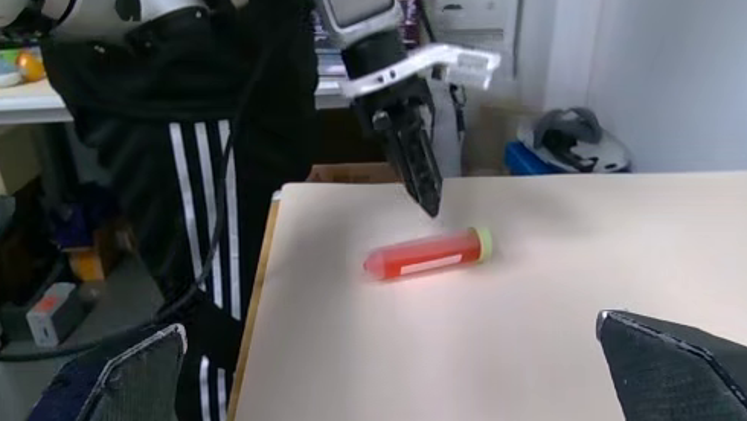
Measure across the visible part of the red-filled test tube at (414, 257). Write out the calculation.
Real size ≈ 11.3 cm
Endpoints: (364, 268), (491, 242)
Size in the image = √((491 − 364)² + (268 − 242)²) = 130 px
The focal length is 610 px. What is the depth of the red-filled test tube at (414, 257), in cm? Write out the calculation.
Distance = focal length × real size / size in the image = 610 × 11.3 / 130 = 53.0 cm
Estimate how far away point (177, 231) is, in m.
0.854
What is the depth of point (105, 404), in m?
0.070
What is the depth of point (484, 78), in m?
0.447
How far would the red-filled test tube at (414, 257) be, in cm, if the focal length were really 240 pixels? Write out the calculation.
Distance = focal length × real size / size in the image = 240 × 11.3 / 130 = 20.9 cm
